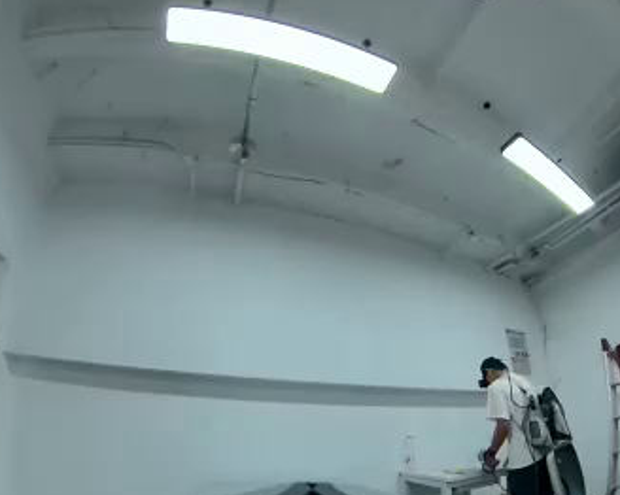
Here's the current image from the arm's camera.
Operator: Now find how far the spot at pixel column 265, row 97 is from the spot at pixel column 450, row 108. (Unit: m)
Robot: 1.38 m.
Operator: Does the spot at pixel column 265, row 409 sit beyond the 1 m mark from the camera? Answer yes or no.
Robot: Yes.
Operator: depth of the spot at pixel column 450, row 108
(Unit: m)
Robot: 2.15 m.
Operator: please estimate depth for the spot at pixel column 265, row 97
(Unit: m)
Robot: 2.12 m.
